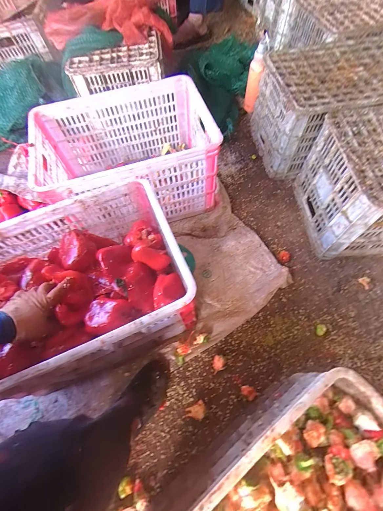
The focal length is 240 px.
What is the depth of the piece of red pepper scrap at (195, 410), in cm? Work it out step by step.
Edges: (186, 416), (205, 404)
Physical size ≈ 5.6 cm
Size in the image = √((205 − 186)² + (416 − 404)²) = 22 px
Depth = focal length × physical size / size in the image = 240 × 5.6 / 22 = 61.1 cm
